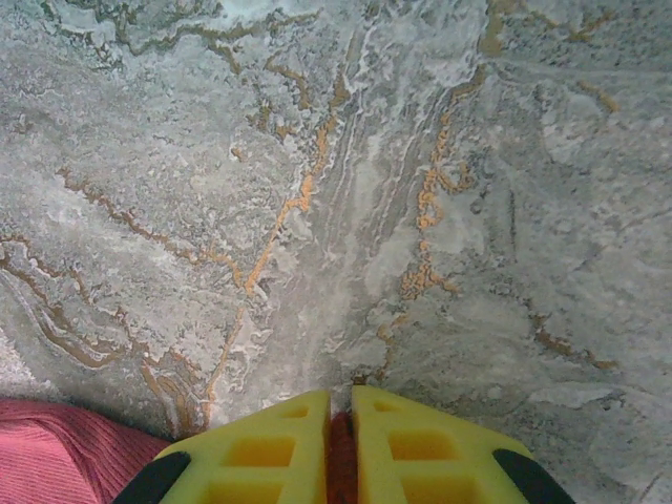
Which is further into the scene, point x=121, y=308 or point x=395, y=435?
point x=121, y=308

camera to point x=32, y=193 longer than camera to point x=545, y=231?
Yes

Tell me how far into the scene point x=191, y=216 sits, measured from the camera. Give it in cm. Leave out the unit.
10.9

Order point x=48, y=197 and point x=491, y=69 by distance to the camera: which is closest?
point x=491, y=69

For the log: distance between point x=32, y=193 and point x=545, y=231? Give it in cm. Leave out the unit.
14.8

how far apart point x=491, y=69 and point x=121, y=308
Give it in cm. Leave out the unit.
11.7

